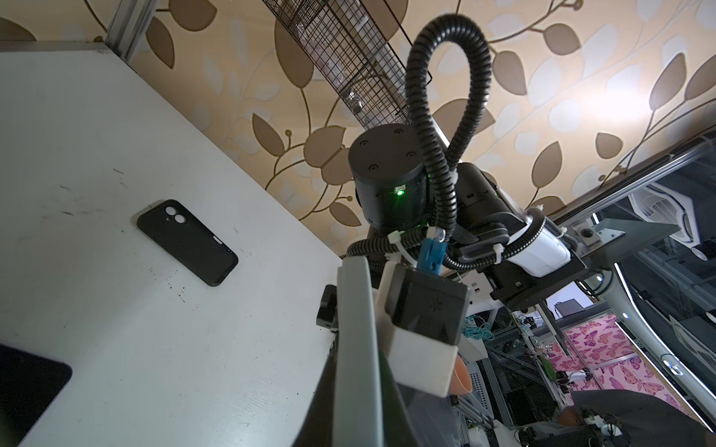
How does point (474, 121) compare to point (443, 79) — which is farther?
point (443, 79)

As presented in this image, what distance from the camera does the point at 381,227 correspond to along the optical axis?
20.8cm

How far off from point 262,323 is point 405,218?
0.37 m

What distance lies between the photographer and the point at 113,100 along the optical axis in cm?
45.0

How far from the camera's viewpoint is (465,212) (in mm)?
229

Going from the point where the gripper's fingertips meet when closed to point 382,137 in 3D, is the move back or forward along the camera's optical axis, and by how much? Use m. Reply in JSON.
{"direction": "forward", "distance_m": 0.098}

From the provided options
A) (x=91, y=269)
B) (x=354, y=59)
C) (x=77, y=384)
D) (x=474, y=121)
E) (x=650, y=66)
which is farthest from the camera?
(x=650, y=66)

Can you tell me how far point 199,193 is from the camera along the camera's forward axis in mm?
485

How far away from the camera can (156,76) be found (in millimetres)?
587

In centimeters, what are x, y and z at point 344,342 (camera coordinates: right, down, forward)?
(-0.4, 3.2, 7.2)

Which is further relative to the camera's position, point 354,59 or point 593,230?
point 593,230

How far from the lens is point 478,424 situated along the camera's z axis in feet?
2.82

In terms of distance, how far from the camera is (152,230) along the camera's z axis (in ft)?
1.25

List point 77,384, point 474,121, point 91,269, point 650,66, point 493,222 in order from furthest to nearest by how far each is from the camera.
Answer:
point 650,66 > point 91,269 > point 77,384 > point 493,222 > point 474,121

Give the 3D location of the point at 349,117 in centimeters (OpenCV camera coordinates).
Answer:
(-2.0, -24.5, 61.7)

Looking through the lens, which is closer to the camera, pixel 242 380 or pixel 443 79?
pixel 242 380

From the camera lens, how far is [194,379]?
1.077ft

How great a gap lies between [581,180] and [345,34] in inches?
27.08

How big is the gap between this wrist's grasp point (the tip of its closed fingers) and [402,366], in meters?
0.02

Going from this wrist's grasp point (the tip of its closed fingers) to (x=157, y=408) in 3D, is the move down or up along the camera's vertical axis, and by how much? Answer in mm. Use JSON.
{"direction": "down", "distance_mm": 149}

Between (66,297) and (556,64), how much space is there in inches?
35.09

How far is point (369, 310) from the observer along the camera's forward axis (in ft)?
0.26

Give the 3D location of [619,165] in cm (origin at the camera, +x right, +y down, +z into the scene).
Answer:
(67.0, -14.0, 63.6)

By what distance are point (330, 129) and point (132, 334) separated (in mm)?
523

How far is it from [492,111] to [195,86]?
2.331 ft

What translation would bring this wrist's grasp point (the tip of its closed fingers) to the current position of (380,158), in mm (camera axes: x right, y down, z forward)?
(18, -95, 85)

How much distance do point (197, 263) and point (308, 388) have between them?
11.07 inches
